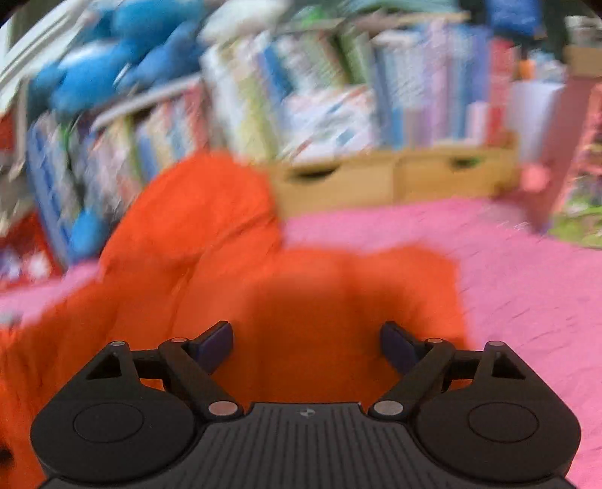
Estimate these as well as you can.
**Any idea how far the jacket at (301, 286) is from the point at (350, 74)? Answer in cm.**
35 centimeters

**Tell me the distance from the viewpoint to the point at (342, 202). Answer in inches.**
15 inches

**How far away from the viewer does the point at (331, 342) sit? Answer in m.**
0.16 meters

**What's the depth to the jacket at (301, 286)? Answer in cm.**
20 centimeters

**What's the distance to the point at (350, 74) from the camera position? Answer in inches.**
14 inches

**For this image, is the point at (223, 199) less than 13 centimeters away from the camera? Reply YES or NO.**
NO

